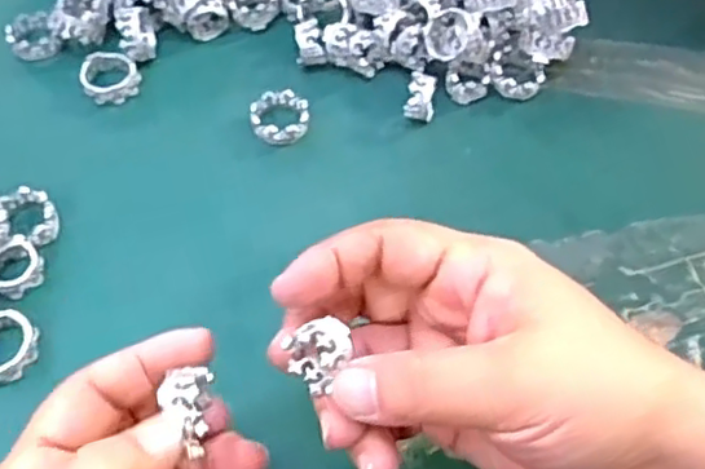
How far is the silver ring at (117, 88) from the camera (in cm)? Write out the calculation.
Endpoints: (78, 77), (142, 77)
True span ~ 3.3 cm
Span in the image = 142 - 78 = 64 px
Focal length ~ 790 px
Distance = focal length * true span / span in the image = 790 * 3.3 / 64 = 40.7 cm
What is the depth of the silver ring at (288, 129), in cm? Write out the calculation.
Endpoints: (248, 116), (310, 116)
True span ~ 3.0 cm
Span in the image = 310 - 248 = 62 px
Distance = focal length * true span / span in the image = 790 * 3.0 / 62 = 38.2 cm
